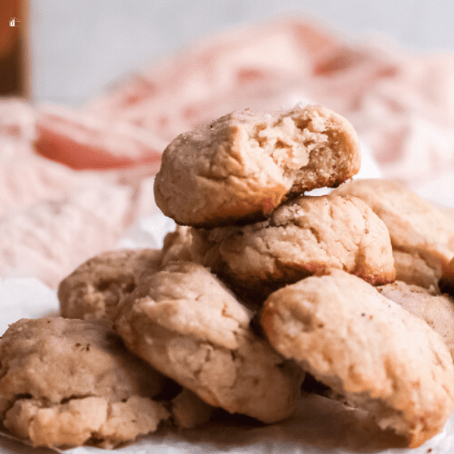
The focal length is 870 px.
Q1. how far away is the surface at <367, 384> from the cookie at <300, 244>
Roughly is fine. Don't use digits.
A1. Forty-four millimetres.

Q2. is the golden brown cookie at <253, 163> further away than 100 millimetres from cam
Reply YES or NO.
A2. YES.

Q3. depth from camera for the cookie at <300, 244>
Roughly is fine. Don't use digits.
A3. Two hundred twenty-four millimetres.

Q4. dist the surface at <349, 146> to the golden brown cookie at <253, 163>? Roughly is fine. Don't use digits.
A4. Thirty millimetres.

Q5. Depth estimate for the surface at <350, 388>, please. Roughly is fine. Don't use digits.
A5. One hundred ninety-seven millimetres.

